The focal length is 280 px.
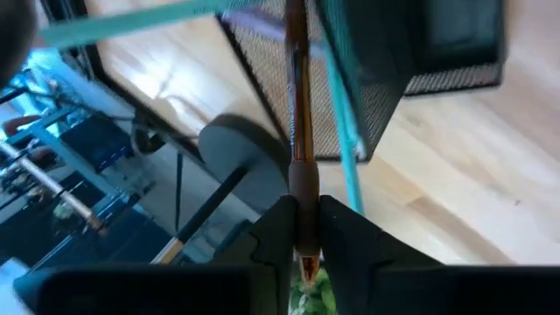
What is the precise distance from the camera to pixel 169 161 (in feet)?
10.403

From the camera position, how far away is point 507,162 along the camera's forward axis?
0.686 ft

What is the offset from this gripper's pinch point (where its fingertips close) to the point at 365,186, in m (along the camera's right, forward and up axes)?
(0.082, 0.205, -0.011)

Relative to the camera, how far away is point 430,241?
0.316 m

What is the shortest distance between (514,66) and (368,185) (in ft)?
0.555

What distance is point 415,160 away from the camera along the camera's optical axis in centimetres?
25.4

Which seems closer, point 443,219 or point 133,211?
point 443,219

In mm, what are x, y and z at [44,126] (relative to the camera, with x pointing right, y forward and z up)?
(-2643, 3112, 375)

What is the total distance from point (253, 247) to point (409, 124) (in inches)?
8.12

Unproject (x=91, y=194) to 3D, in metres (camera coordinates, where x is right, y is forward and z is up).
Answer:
(-2.047, 3.015, -0.371)

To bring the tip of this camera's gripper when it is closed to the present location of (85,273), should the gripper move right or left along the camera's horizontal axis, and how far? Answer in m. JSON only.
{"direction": "left", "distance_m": 0.034}

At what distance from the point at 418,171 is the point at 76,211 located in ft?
11.827

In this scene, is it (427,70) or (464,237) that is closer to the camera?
(427,70)

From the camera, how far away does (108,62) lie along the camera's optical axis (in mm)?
448

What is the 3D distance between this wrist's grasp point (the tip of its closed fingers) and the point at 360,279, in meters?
0.046

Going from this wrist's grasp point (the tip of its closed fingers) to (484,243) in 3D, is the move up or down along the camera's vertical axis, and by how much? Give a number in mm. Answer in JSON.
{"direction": "down", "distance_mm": 63}

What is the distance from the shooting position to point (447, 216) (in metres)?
0.276

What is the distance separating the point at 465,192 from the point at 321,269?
0.150m

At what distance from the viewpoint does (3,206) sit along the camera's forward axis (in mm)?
2706

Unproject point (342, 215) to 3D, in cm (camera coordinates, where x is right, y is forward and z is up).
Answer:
(1.8, 8.6, -1.7)

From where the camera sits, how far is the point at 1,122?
334.0cm

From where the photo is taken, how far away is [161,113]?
0.462m

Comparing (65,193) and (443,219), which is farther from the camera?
(65,193)

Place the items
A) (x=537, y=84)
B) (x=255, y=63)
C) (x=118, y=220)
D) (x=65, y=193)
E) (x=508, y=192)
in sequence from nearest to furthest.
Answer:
(x=537, y=84) < (x=508, y=192) < (x=255, y=63) < (x=65, y=193) < (x=118, y=220)

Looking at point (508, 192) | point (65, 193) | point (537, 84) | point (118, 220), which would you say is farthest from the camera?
point (118, 220)

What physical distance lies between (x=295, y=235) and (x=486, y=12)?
0.166m

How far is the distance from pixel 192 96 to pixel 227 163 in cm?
10.1
